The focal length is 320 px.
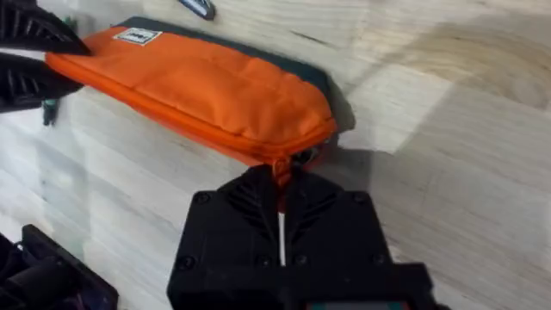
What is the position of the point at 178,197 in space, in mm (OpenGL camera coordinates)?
(-108, -50, -337)

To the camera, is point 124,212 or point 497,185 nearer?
point 497,185

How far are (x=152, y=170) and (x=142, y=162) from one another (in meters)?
0.017

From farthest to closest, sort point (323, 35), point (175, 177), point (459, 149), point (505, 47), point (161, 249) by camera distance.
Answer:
point (161, 249)
point (175, 177)
point (323, 35)
point (459, 149)
point (505, 47)

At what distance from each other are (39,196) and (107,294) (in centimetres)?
17.9

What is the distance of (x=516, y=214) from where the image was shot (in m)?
0.205

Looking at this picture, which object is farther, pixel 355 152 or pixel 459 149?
pixel 355 152

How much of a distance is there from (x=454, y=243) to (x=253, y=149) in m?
0.159

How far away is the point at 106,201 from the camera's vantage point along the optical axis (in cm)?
39.2

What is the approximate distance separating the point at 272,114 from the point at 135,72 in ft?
0.314

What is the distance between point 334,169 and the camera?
252 mm

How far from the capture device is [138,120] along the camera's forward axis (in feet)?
1.109

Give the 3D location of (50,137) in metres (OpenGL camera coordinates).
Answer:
(-0.304, 0.018, -0.416)

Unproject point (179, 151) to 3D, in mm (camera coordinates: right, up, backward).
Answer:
(-102, -1, -322)

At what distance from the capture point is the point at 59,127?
402 millimetres

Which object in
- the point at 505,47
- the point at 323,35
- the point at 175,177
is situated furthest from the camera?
the point at 175,177

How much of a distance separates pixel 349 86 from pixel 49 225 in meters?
0.483

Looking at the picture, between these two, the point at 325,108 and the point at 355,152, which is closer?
the point at 325,108

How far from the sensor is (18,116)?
43.8cm

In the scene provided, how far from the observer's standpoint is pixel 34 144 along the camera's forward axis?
436mm

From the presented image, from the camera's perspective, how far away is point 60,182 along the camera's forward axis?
16.86 inches

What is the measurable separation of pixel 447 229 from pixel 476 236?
0.060 ft

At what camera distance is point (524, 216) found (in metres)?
0.203
